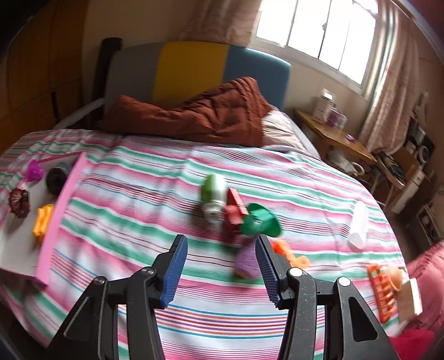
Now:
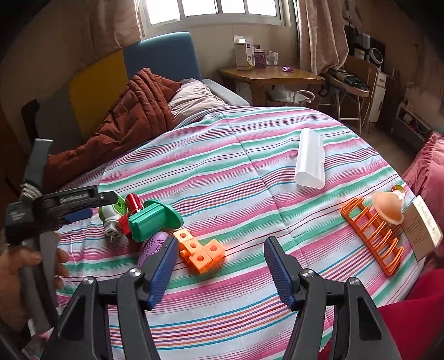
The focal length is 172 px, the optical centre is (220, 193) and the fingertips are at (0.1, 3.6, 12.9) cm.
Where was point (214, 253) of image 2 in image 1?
[304, 265]
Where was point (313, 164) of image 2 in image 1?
[361, 231]
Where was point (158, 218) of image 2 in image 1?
[267, 223]
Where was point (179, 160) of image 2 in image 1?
[272, 180]
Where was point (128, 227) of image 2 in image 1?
[238, 218]
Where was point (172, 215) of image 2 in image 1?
[276, 226]
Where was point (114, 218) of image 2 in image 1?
[221, 203]
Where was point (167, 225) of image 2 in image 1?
[266, 231]
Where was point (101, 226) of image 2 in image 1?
[188, 201]
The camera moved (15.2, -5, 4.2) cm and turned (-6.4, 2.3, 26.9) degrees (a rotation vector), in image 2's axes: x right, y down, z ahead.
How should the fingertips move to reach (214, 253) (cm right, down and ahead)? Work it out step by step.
In image 1: (304, 265)
Lens distortion: too large to triangulate
Estimated depth: about 18.9 cm
Right of the camera: about -0.7 cm
Down from the camera: about 6.8 cm
Offset = (right, down, depth) - fingertips = (-0.7, 6.8, 18.9) - (0.1, 3.6, 12.9) = (-0.8, 3.2, 6.0) cm
Would closing now pinch that exact spot? no
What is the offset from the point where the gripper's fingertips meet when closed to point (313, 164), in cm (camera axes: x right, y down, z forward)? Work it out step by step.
In image 1: (361, 231)
Lens distortion: too large to triangulate
Estimated depth: about 25.4 cm
Right of the camera: about 15.6 cm
Down from the camera: about -4.9 cm
Offset = (right, down, depth) - fingertips = (15.6, -4.9, 25.4) - (0.1, 3.6, 12.9) = (15.5, -8.5, 12.5) cm
Would closing now pinch that exact spot? no
